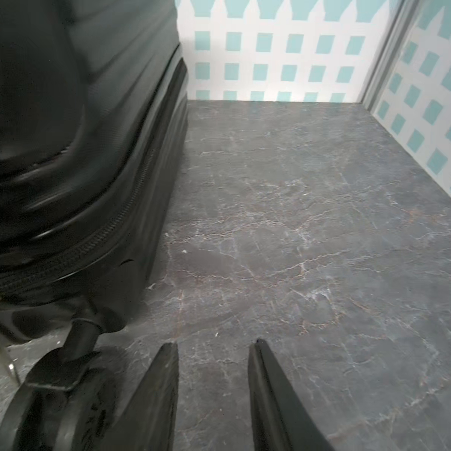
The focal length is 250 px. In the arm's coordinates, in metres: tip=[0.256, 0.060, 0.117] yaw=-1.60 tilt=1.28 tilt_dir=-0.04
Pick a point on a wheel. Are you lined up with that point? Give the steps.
Wheel: at (88, 414)
Where the gripper would land if lowered straight down: (213, 427)
Offset right in the picture ≈ -0.069 m
Offset up in the picture ≈ -0.003 m
Picture right, in the arm's axes = (cos(yaw), sin(yaw)) = (cos(-1.60), sin(-1.60)) = (-0.029, -1.000)
Picture up, in the arm's axes = (-sin(yaw), cos(yaw)) = (1.000, -0.029)
Move = offset right × picture right + offset up × picture up = -0.069 × (-0.029, -1.000) + (-0.003) × (1.000, -0.029) = (-0.001, 0.069) m
Target = tip + move = (0.256, 0.060) + (-0.001, 0.069) = (0.255, 0.129) m
Length of the move = √((-0.001)² + 0.069²) = 0.069 m
Lined up (within 0.02 m)? 0.069 ≥ 0.02, so no
